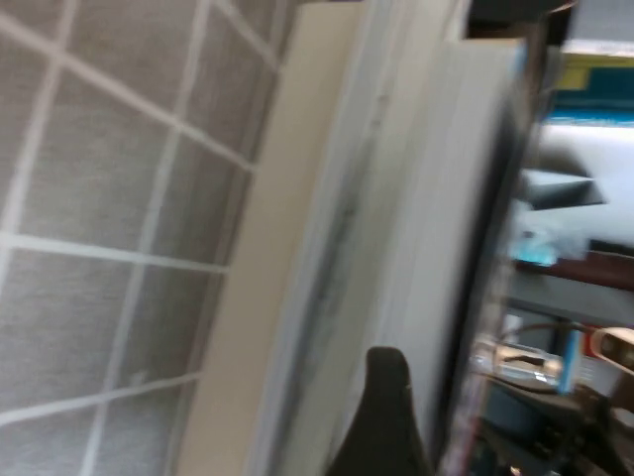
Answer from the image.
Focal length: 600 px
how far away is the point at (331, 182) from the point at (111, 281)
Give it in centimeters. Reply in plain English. The segment joining the point at (111, 281) and the point at (331, 182) has a length of 7.7 cm.
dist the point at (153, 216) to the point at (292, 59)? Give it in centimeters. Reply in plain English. From the point at (153, 216) to the point at (292, 59) it is 9.4 cm.
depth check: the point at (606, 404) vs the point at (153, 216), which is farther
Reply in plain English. Between the point at (606, 404) and the point at (153, 216), the one lying at greater depth is the point at (606, 404).
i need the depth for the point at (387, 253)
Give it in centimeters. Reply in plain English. From where the picture was taken, the point at (387, 253) is about 19.4 cm away.
